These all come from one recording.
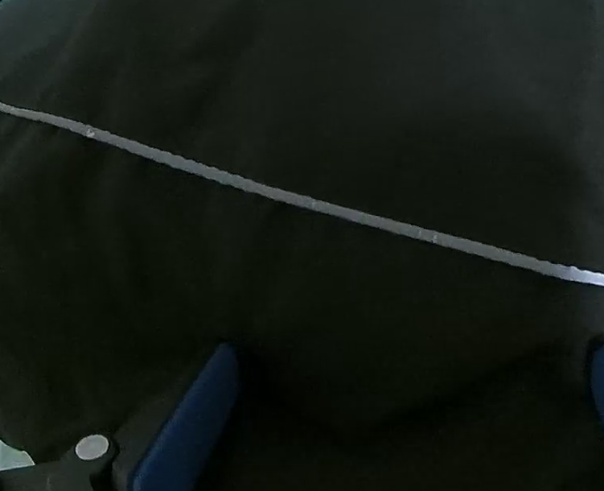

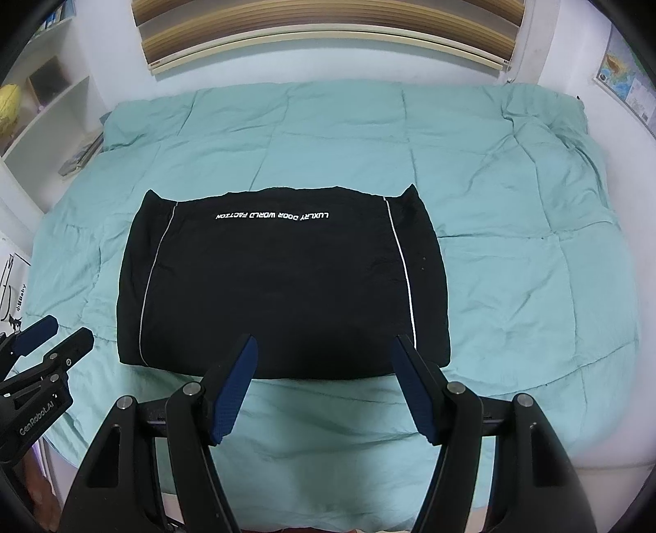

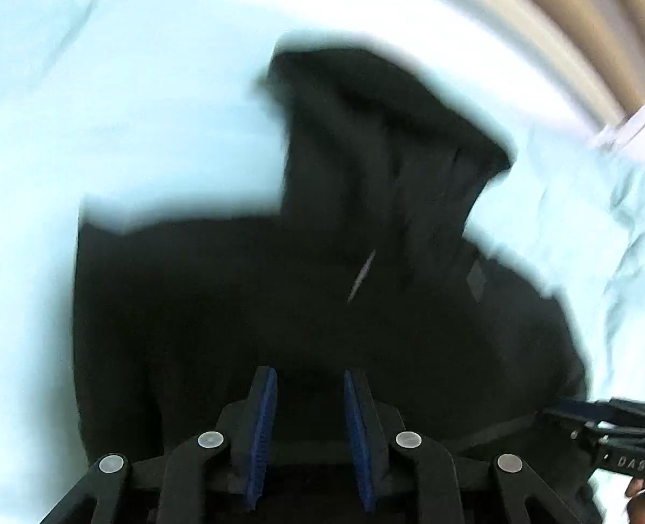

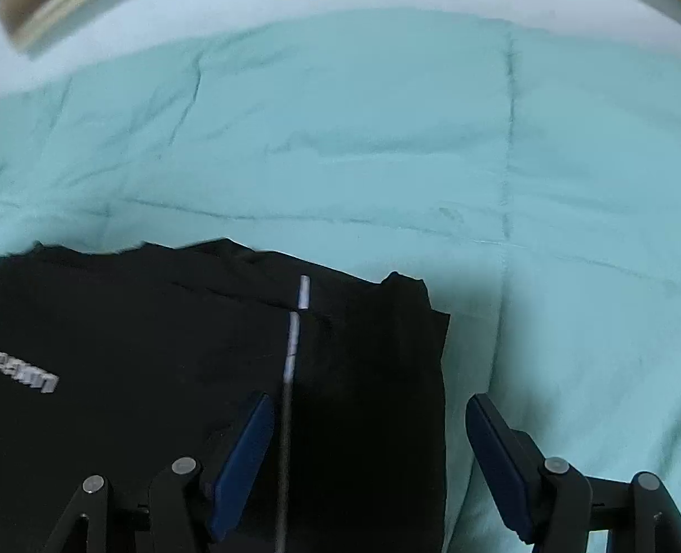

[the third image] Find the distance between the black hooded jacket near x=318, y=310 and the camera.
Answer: 0.221 metres
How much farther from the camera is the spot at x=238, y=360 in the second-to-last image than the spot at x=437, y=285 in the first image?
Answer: 0.064 metres
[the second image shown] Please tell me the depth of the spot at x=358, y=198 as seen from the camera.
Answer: 0.456 metres
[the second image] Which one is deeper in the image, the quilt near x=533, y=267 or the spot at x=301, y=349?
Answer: the quilt near x=533, y=267
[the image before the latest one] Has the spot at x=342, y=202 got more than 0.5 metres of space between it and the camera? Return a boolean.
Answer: false
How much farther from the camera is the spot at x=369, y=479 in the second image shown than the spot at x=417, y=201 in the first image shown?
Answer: 0.128 metres
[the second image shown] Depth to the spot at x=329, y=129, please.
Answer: 0.576 metres
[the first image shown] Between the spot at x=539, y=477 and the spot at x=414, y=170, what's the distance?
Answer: 0.085 metres
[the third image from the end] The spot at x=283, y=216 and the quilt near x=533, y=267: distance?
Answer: 0.521 metres
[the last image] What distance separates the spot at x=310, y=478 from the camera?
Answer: 0.131 metres
